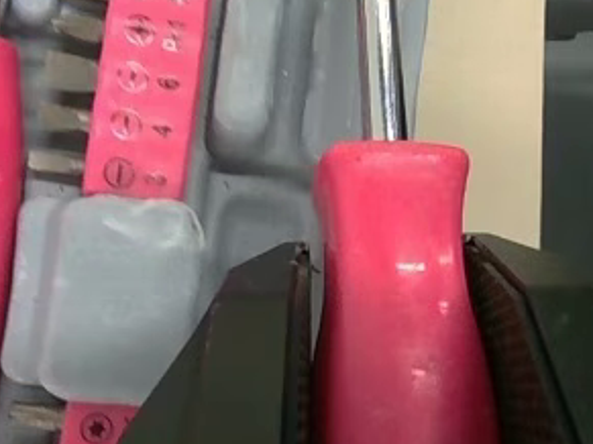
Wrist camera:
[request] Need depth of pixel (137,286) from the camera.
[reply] 0.127 metres
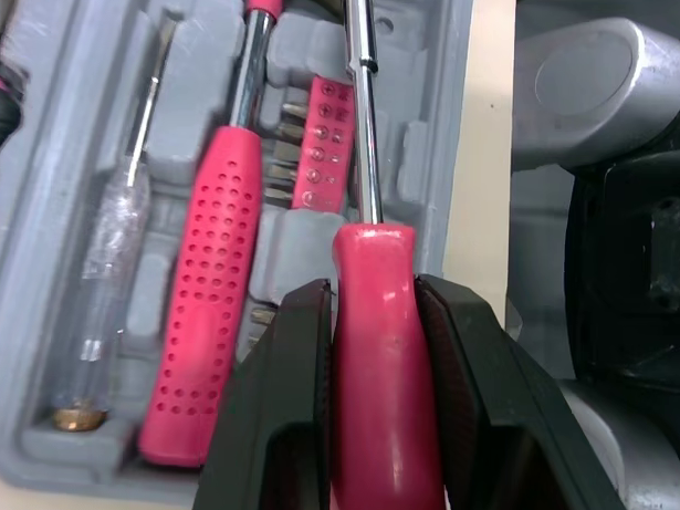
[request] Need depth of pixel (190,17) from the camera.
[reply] 0.150 metres
